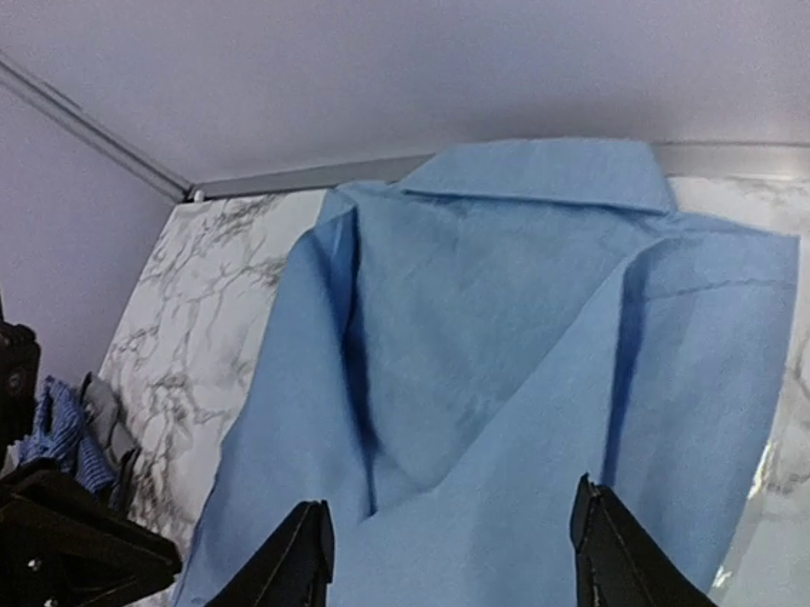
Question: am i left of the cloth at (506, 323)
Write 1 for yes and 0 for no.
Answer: 1

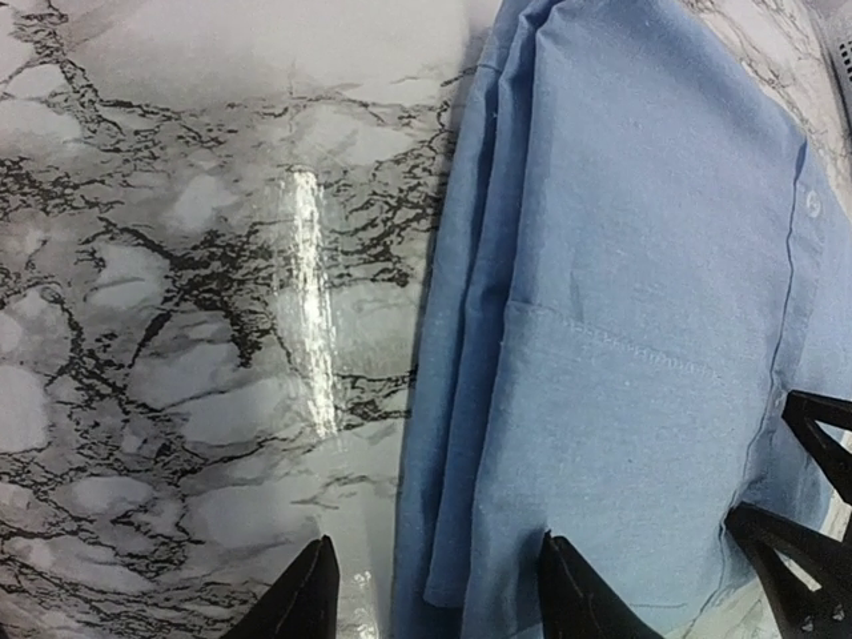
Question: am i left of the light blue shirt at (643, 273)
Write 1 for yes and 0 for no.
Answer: 1

